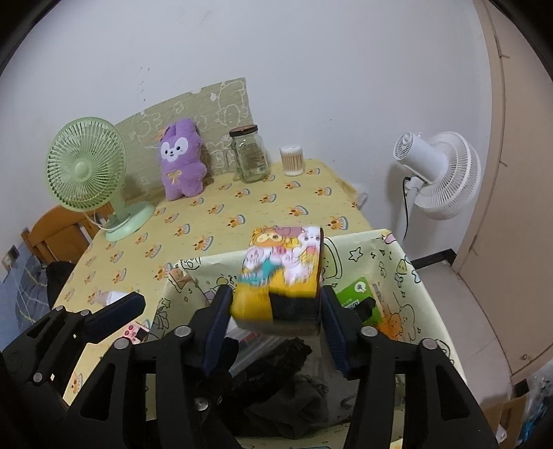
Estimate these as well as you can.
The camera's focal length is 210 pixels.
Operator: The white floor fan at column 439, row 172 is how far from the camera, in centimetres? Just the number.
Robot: 44.7
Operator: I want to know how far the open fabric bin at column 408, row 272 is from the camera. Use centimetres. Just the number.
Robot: 13.1
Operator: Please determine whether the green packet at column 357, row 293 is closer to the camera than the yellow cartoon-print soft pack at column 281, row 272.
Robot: nope
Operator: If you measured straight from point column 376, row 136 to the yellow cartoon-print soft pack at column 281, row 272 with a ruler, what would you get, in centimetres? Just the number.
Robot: 66.0
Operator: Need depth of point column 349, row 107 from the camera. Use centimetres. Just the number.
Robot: 52.0
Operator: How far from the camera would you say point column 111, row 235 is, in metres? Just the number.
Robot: 0.443
